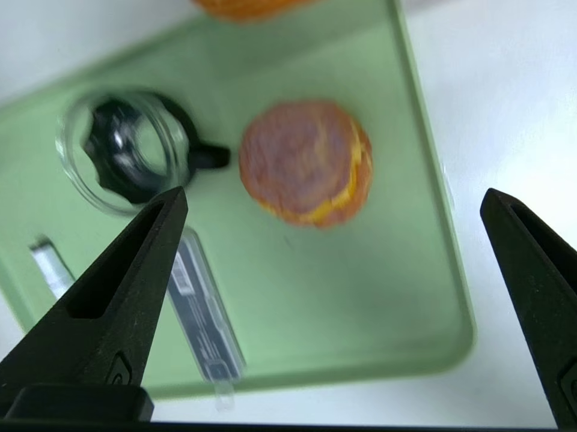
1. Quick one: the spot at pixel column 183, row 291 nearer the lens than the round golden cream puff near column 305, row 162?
No.
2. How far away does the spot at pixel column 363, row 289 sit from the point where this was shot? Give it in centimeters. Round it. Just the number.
27
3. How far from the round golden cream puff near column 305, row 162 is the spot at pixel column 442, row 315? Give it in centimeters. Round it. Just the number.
15
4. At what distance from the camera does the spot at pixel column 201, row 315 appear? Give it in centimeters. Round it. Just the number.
30
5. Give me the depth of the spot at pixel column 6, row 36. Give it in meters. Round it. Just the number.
0.29
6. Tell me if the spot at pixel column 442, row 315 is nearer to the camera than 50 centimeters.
Yes.
